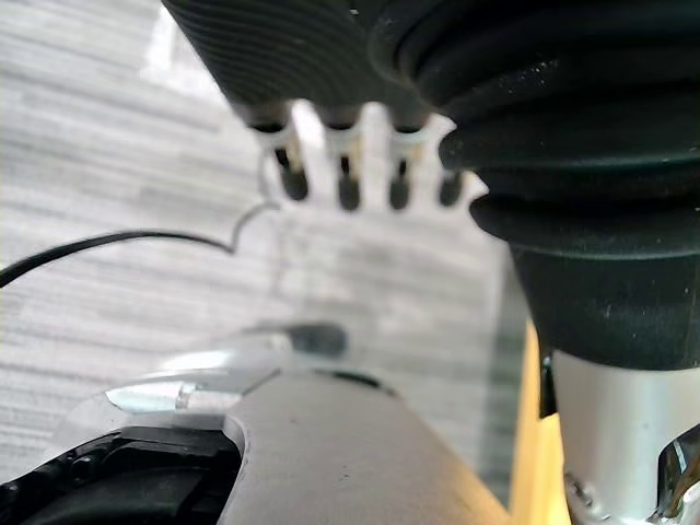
Query: What's the distance from my viewpoint to the surface at (275, 92)? Round it. Write numbers in words.
Result: Ten centimetres
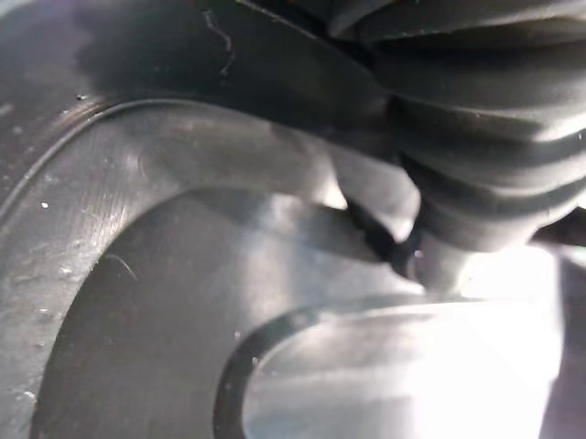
Query: What's the distance from my viewpoint to the surface at (258, 71)? Round it. Write numbers in words.
Result: Nine centimetres
